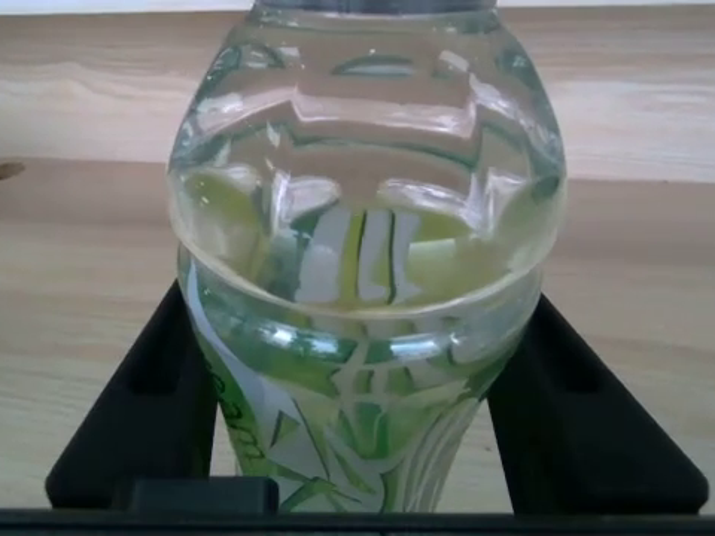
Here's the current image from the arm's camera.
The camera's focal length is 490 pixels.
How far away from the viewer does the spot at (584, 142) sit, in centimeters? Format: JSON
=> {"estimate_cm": 44.2}
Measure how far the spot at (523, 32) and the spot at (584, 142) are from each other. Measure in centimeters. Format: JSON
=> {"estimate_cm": 11.1}
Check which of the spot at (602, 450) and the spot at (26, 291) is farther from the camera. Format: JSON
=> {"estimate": "spot at (26, 291)"}
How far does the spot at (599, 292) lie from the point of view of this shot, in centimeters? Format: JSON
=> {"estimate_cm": 33.2}
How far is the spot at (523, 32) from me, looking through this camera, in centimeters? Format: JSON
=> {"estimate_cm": 39.7}
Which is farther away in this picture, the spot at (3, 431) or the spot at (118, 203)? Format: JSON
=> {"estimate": "spot at (118, 203)"}
